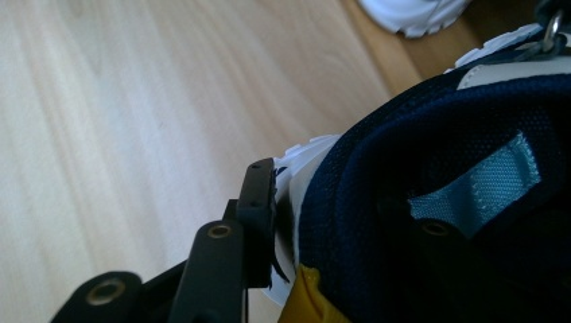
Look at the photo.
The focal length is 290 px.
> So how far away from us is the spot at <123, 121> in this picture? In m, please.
0.197 m
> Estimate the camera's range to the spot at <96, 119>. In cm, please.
19.7 cm
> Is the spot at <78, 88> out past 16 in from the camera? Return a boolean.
false
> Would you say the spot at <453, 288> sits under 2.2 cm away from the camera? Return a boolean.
false
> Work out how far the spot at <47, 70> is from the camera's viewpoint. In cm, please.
20.2 cm
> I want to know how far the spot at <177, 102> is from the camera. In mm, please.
200 mm
